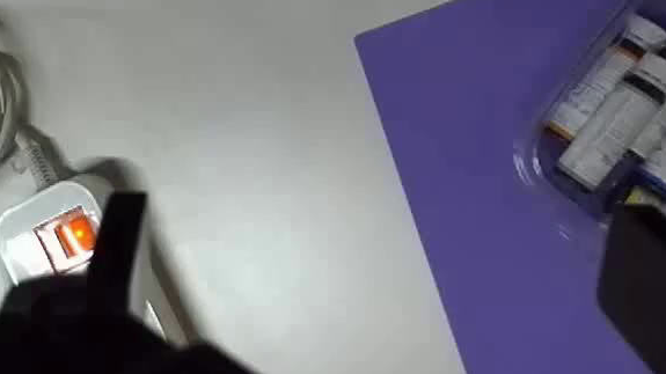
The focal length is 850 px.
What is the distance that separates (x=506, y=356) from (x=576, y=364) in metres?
0.038

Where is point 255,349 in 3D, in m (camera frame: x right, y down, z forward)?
(-0.050, 0.102, 0.541)

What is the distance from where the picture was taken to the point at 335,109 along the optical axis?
51.5cm

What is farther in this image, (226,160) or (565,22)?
(226,160)

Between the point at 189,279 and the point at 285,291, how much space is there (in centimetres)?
6.2

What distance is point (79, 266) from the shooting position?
50.7 cm

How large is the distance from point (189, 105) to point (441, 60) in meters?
0.155

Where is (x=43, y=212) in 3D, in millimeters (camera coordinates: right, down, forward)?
(-176, 16, 501)

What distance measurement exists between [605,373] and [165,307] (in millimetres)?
261

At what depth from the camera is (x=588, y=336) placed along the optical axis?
0.520 m

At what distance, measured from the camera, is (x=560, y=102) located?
0.483 meters

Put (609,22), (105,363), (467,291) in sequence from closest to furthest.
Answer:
(105,363) → (609,22) → (467,291)

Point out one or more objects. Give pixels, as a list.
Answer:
- extension cable [60, 234]

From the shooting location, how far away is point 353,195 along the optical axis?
1.711 feet

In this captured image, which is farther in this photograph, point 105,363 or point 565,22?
point 565,22

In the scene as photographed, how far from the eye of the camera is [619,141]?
0.468 metres

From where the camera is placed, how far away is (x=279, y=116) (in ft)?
1.704

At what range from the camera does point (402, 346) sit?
53.1 centimetres
